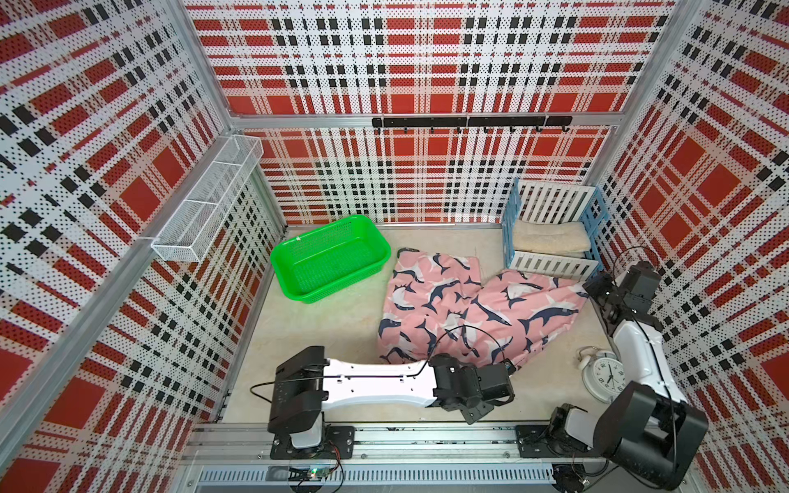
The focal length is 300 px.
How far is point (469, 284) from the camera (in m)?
1.05
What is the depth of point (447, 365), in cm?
51.1
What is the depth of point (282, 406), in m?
0.44
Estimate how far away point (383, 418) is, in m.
0.78
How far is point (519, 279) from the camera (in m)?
1.00
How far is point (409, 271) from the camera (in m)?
1.07
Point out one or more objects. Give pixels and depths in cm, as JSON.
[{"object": "beige folded towel", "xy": [538, 238], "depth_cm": 110.0}, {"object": "green plastic basket", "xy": [317, 265], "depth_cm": 111.0}]
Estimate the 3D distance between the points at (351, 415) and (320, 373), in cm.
40.5
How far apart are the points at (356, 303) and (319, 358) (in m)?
0.58
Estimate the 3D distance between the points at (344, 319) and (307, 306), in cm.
13.7
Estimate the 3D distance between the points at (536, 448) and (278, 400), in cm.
63.8
